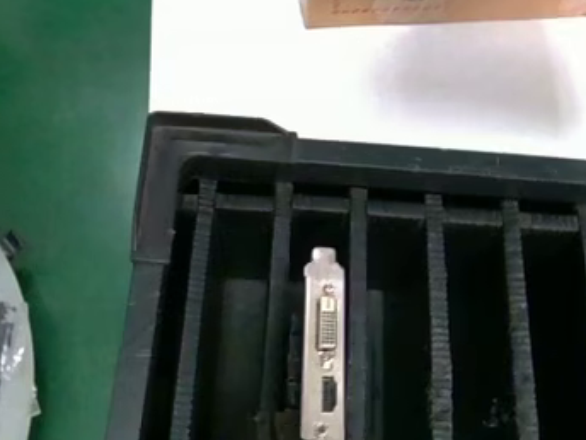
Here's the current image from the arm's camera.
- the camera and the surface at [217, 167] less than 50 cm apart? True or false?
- true
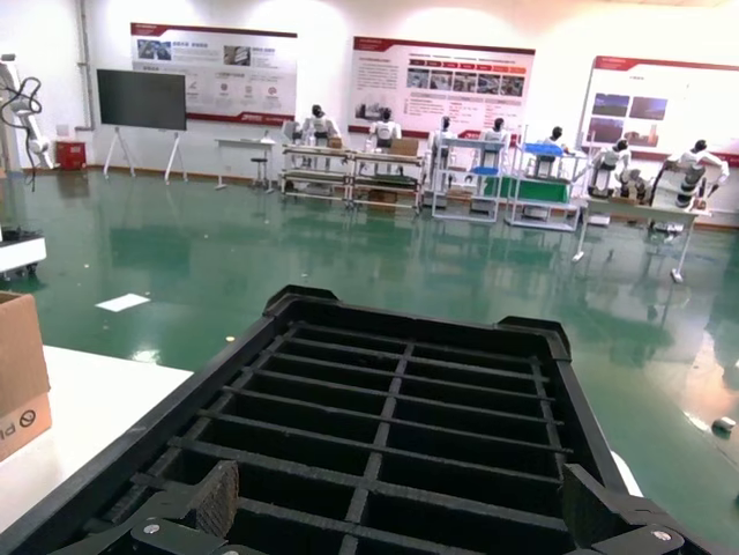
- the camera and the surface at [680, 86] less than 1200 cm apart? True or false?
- true
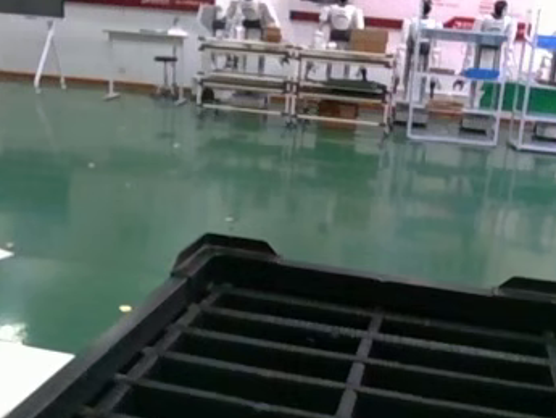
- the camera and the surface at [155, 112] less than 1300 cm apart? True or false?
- true
